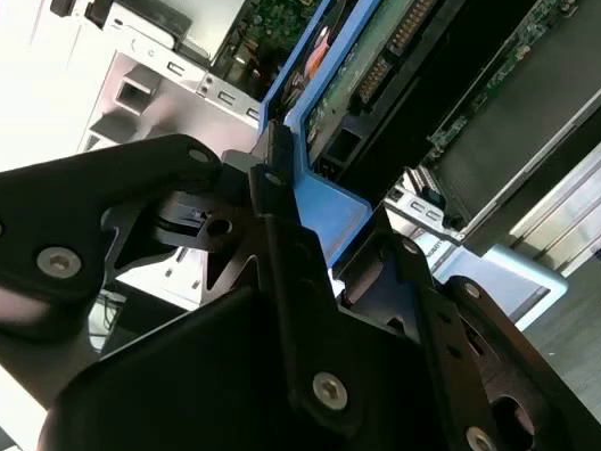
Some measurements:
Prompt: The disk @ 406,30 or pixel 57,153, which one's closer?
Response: disk @ 406,30

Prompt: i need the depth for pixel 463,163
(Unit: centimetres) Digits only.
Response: 43.4

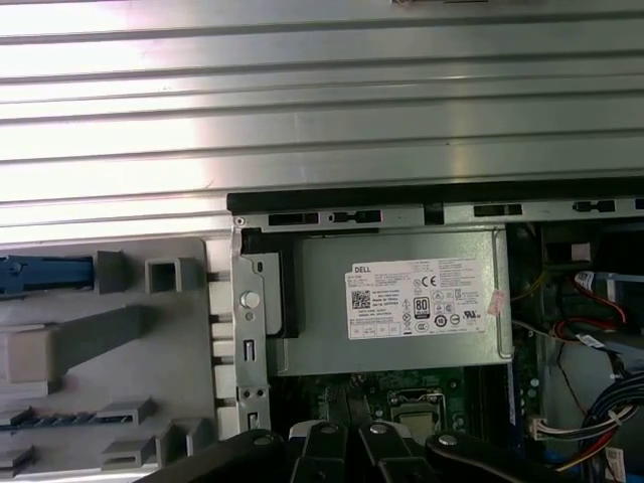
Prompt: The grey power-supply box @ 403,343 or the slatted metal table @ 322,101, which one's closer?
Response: grey power-supply box

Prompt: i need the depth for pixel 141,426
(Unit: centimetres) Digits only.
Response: 36.4

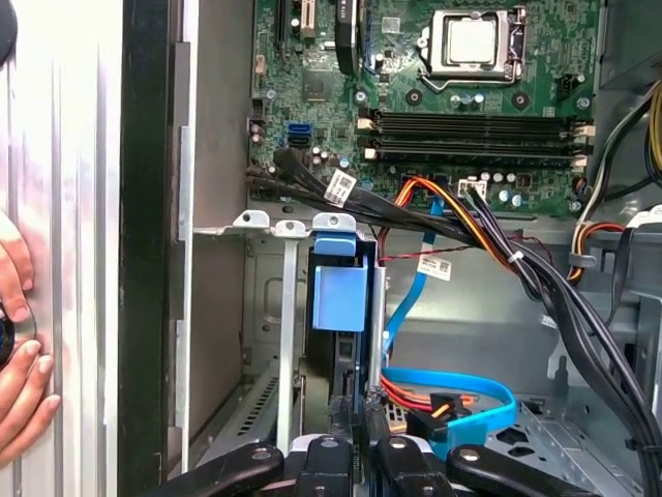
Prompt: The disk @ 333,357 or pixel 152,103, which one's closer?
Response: pixel 152,103

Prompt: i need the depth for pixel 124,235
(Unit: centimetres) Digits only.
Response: 15.6

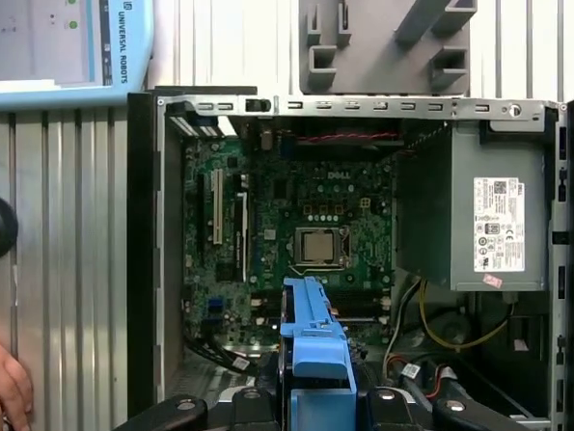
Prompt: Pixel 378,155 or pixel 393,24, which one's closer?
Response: pixel 378,155

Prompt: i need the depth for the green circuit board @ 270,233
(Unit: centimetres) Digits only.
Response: 44.8

